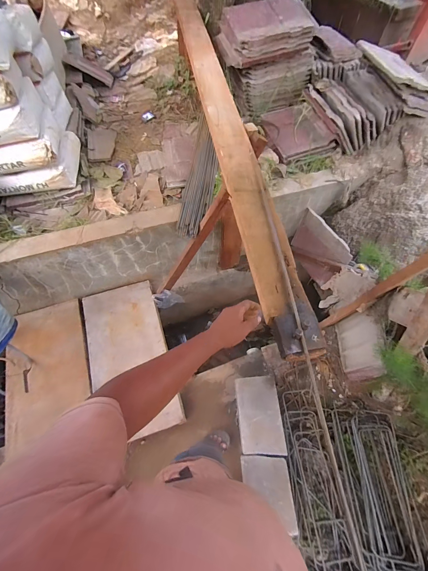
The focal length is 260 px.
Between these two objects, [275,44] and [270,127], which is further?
[270,127]

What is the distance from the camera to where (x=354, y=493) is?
3.452ft

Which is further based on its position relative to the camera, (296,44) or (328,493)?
(296,44)

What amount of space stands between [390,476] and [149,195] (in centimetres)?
171.1

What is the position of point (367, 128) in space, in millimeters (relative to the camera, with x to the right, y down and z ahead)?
(806, -824, 1369)

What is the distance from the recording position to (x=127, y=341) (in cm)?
143.7

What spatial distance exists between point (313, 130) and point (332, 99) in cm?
16.3

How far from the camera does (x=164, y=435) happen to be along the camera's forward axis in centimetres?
123.1

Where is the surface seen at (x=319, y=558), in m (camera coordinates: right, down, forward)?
(0.396, 1.023, 0.975)

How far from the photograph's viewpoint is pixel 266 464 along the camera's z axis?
1.116 meters

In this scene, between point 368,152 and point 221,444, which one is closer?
point 221,444

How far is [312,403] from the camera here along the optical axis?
127.9cm

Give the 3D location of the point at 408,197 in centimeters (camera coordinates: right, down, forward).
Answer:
(97.3, -44.1, 130.0)

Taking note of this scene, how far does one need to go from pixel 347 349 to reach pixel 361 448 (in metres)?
0.439

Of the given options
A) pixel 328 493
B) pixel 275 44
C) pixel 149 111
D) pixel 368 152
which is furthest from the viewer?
pixel 149 111

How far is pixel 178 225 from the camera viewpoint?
1.284 meters

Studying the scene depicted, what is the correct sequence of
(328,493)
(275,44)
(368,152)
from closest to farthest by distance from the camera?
1. (328,493)
2. (275,44)
3. (368,152)

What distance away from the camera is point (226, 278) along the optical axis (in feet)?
5.913

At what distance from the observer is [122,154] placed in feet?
5.162

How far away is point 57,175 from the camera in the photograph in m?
1.319

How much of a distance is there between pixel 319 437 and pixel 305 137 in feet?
5.071

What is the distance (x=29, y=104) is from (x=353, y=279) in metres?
1.655

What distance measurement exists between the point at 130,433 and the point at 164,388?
3.20 inches
